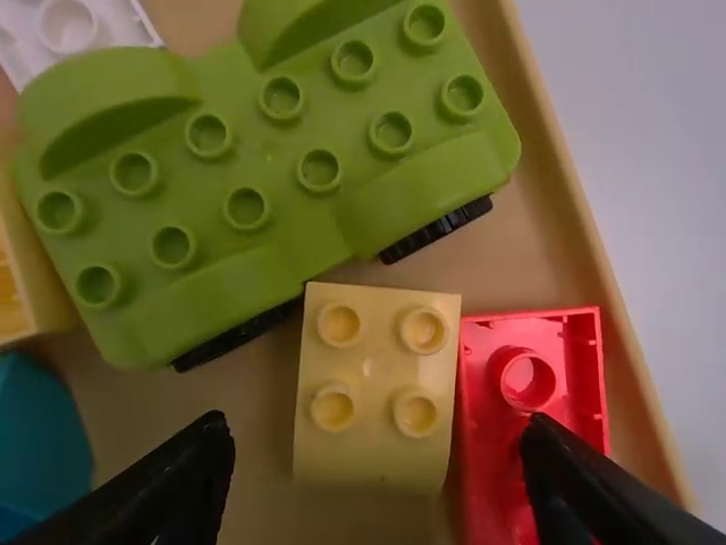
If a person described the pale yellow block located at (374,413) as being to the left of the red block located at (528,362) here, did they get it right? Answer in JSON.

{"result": "yes"}

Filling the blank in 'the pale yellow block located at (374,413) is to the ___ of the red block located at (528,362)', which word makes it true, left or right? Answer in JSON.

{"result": "left"}

